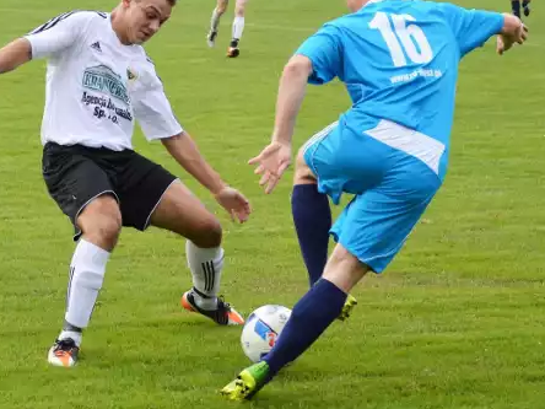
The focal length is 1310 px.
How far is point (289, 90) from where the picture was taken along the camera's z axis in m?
5.15

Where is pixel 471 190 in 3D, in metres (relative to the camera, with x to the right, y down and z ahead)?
(1.59, -0.11, 10.38)

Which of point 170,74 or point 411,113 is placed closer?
point 411,113

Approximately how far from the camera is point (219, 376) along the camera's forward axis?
5880 millimetres

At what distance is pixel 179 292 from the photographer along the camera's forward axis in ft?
24.8

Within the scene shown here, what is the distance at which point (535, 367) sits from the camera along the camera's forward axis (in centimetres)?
594

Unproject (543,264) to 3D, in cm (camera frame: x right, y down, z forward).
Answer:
(168, 37, 809)

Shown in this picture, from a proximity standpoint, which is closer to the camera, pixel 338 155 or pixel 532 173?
pixel 338 155

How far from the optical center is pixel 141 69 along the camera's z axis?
21.2ft

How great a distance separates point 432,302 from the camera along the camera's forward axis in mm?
7213

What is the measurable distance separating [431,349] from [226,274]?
2.03m

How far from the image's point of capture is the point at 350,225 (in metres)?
5.44

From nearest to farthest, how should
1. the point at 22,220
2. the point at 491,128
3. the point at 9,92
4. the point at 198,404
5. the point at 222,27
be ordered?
the point at 198,404 < the point at 22,220 < the point at 491,128 < the point at 9,92 < the point at 222,27

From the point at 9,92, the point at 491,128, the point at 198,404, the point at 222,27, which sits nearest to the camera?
the point at 198,404

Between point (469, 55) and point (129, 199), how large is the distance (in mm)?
14974

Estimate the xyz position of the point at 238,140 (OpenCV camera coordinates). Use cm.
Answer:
(-33, -62, 1274)

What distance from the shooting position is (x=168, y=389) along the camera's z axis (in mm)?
5639

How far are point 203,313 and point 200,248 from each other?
16.9 inches

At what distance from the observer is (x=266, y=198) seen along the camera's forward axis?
1037 centimetres

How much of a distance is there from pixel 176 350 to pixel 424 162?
1.68 metres

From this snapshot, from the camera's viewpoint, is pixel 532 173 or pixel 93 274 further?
pixel 532 173

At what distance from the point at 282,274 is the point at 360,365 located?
2.00m

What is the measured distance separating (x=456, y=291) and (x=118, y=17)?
2.55 metres
